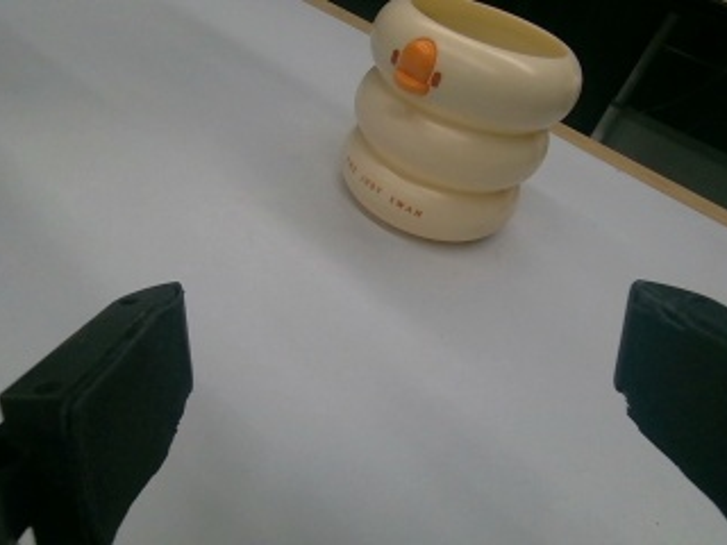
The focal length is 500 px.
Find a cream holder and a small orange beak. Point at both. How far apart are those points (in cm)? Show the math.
Cream holder: at (471, 62), depth: about 20.0 cm
Small orange beak: at (416, 78), depth: about 20.7 cm
Difference in the image plane: about 2.2 cm
Depth difference = 20.7 - 20.0 = 0.7 cm
Total distance = sqrt(difference in the image plane^2 + depth difference^2) = sqrt(2.2^2 + 0.7^2) = 2.3 cm
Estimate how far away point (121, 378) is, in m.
0.069
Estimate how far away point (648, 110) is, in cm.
152.1
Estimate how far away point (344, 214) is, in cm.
26.4
